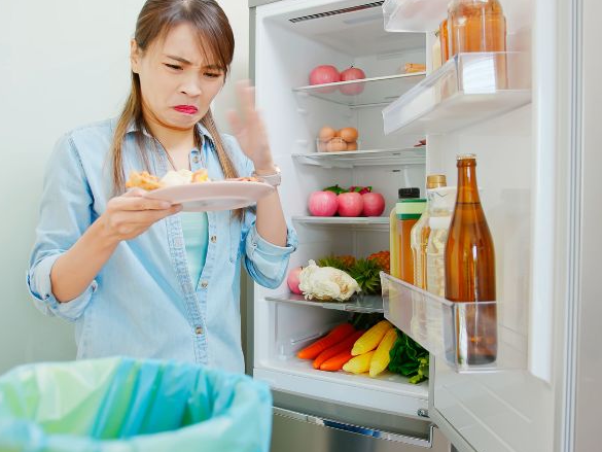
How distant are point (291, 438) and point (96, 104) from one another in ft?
3.68

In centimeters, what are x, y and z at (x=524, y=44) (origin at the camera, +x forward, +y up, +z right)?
(81, 26, 32)

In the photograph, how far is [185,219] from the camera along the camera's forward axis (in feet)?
3.84

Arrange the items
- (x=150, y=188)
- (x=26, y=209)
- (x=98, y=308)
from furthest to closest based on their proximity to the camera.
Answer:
(x=26, y=209)
(x=98, y=308)
(x=150, y=188)

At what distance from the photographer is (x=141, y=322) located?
3.60 feet

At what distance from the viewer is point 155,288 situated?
1094 millimetres

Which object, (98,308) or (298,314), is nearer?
(98,308)

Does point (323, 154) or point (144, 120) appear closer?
point (144, 120)

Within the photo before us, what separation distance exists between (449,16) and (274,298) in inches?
42.2

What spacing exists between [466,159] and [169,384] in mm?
584

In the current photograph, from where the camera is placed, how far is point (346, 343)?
1.88 meters

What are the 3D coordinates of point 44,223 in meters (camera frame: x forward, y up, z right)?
(1.03, 0.00, -0.48)

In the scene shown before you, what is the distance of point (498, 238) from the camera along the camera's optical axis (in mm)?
911

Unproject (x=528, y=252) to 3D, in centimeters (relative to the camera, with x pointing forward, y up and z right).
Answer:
(80, -4, 32)

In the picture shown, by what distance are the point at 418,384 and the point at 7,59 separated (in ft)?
4.43

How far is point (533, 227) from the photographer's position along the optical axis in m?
0.72

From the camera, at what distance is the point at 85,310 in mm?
1077

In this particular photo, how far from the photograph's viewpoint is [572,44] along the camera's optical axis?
0.69 m

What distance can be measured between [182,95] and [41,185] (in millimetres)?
539

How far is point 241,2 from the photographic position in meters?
2.09

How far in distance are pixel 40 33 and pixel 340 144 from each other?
3.13ft

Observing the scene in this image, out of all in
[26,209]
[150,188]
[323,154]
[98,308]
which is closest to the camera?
[150,188]
